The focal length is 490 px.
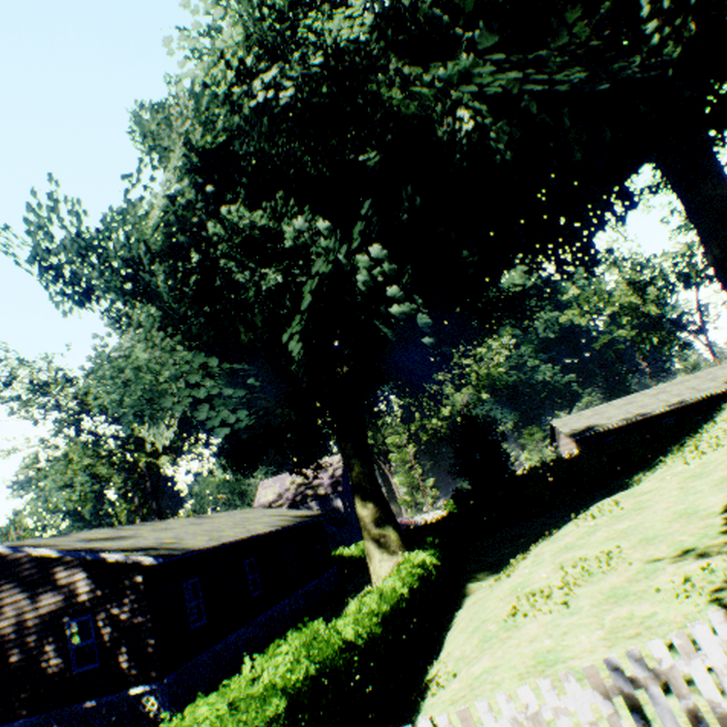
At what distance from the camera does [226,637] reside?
18.3 metres

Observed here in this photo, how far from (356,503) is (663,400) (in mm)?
34833

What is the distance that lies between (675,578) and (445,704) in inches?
171

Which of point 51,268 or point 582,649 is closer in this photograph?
point 582,649

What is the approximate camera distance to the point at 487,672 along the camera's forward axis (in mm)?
8144

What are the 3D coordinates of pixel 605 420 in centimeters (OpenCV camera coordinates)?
(2162, 529, 4562)

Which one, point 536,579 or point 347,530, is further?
point 347,530

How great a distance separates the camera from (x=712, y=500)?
11.2m

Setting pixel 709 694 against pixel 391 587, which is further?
pixel 391 587

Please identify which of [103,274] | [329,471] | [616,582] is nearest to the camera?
[616,582]

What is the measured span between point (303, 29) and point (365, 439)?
16.6m

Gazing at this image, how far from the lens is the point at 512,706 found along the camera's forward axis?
14.2 ft

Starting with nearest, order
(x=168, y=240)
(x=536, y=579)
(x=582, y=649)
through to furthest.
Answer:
(x=582, y=649) → (x=536, y=579) → (x=168, y=240)

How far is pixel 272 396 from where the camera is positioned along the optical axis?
19465 millimetres

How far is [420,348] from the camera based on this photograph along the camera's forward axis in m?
15.3

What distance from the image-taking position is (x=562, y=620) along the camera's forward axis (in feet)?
28.1

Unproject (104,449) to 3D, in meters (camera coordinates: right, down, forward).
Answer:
(-24.87, 8.30, 44.85)

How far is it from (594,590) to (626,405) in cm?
4338

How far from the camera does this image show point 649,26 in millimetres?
12193

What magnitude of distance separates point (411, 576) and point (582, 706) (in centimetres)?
1207

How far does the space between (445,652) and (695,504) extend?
657 centimetres

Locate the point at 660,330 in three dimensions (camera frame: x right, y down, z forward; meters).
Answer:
(36.16, -3.88, 62.83)

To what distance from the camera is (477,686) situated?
7.95 meters
